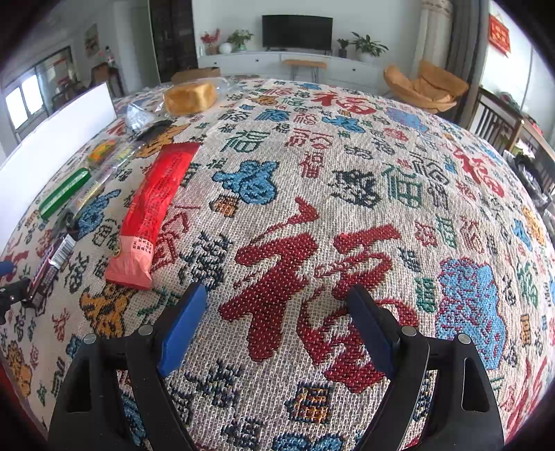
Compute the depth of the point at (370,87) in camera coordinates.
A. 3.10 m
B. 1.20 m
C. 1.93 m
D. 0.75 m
C. 1.93 m

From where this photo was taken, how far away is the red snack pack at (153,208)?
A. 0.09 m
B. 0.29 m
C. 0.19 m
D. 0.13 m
D. 0.13 m

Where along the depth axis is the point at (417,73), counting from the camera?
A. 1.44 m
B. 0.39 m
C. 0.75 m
A. 1.44 m

